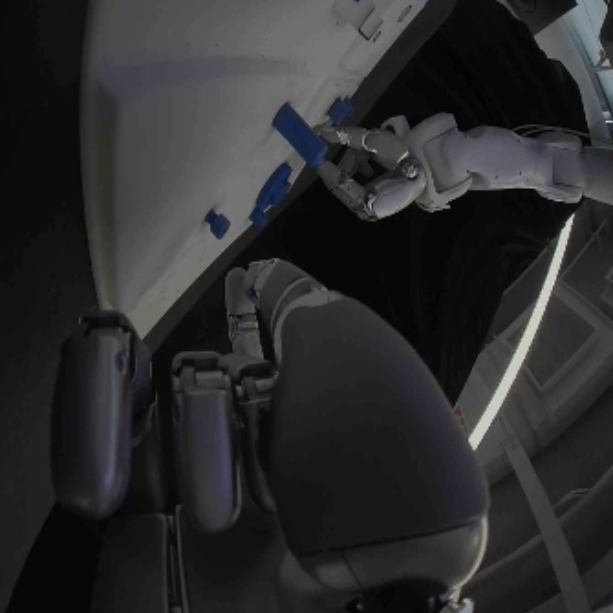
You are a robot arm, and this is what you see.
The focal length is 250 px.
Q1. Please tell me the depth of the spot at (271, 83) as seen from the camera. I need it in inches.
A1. ~4.1 in.

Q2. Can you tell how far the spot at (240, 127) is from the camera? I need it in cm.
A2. ~10.8 cm.

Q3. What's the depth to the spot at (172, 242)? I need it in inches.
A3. ~4.9 in.

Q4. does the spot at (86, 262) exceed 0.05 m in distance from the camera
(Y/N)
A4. Y.

